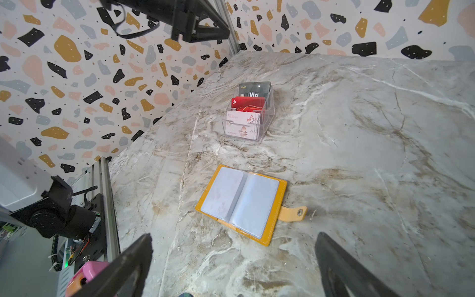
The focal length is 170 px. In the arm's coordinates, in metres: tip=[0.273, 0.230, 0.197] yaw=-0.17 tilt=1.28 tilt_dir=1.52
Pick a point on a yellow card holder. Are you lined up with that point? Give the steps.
Yellow card holder: pixel (287, 214)
Spot straight below the gripper: (283, 287)
Offset right in the picture ≈ 0.024 m
Offset up in the picture ≈ 0.082 m
Picture right, in the arm's axes = (cos(yaw), sin(yaw)) = (cos(-0.17), sin(-0.17)) = (0.986, -0.169)
Picture up, in the arm's axes = (-sin(yaw), cos(yaw)) = (0.169, 0.986)
Move = offset right × picture right + offset up × picture up = 0.024 × (0.986, -0.169) + 0.082 × (0.169, 0.986) = (0.038, 0.077) m
Goal = tip + move = (0.273, 0.230) + (0.038, 0.077) = (0.311, 0.307) m
Length of the move = √(0.038² + 0.077²) = 0.086 m
Lined up (within 0.02 m)? 0.086 ≥ 0.02, so no
